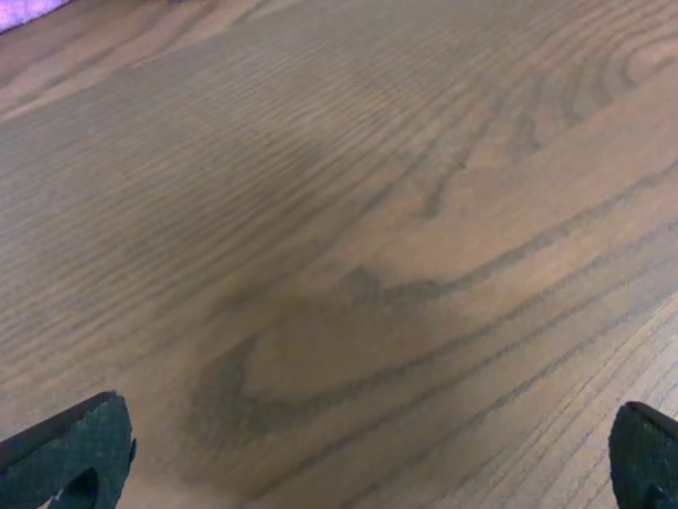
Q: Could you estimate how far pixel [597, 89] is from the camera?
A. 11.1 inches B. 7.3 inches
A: A. 11.1 inches
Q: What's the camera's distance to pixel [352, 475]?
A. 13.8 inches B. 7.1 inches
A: B. 7.1 inches
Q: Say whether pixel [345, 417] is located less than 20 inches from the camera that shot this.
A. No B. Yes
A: B. Yes
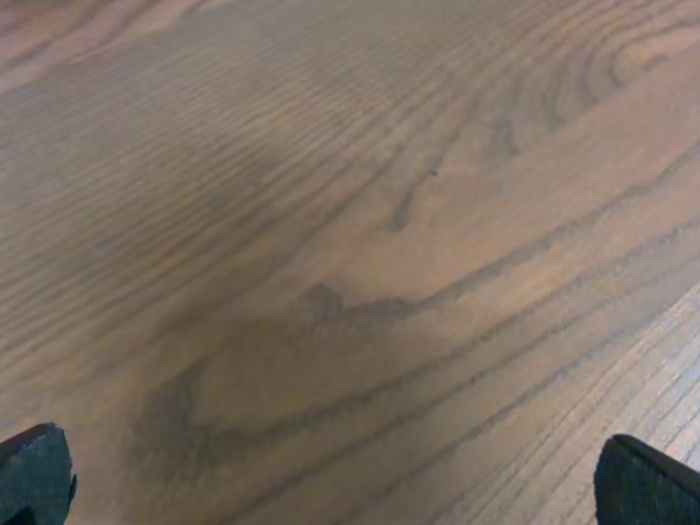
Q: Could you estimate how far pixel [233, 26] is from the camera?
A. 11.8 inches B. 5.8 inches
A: A. 11.8 inches
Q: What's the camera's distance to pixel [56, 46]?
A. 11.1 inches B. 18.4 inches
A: A. 11.1 inches
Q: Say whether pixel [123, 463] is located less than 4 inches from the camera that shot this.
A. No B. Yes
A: A. No
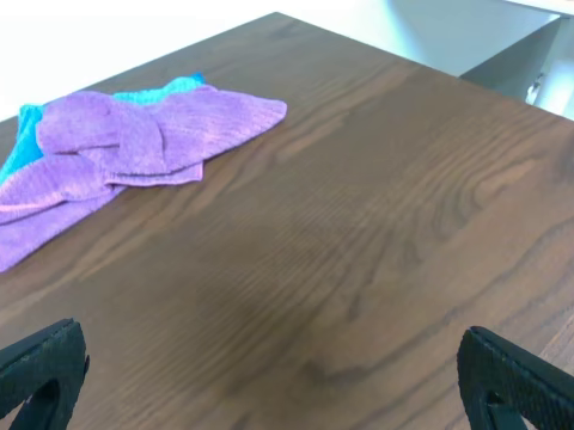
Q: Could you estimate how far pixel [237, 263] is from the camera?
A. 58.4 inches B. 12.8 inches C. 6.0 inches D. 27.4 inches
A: B. 12.8 inches
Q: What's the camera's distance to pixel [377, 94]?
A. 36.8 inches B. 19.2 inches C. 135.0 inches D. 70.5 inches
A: B. 19.2 inches
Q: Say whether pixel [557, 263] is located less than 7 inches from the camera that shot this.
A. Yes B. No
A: B. No
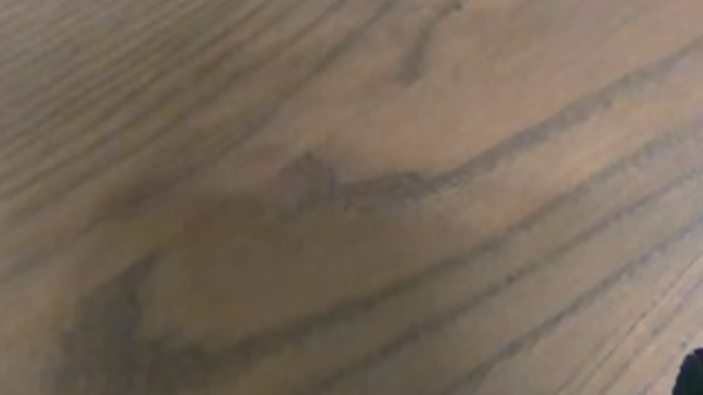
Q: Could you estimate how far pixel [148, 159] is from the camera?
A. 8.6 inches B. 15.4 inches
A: A. 8.6 inches
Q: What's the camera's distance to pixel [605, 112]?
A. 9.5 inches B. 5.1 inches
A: A. 9.5 inches
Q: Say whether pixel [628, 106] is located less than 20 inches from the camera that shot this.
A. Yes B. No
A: A. Yes
